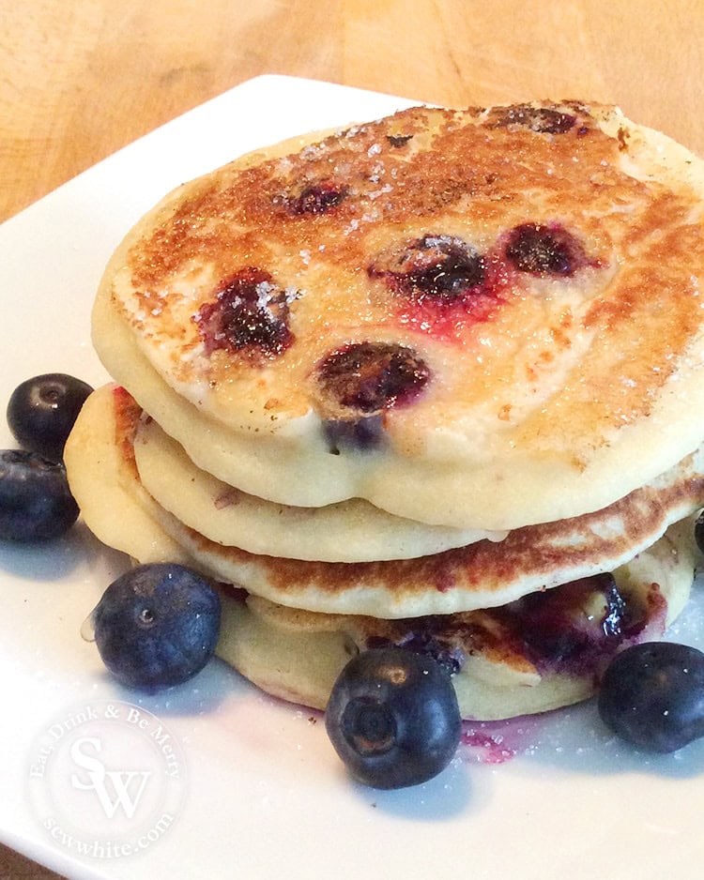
Q1. What would you say the width of the fresh blueberry at column 394, row 717 is?
A. 16 millimeters B. 29 millimeters
A1. A

